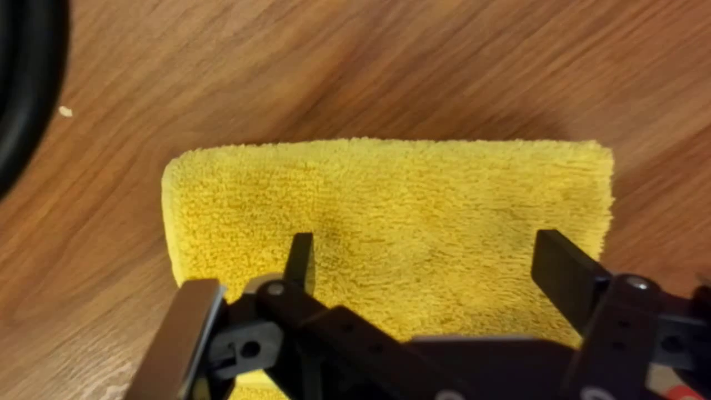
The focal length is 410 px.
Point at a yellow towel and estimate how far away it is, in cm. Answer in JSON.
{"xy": [423, 211], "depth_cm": 16.3}
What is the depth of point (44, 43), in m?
0.162
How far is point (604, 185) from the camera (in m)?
0.152
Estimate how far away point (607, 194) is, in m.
0.153
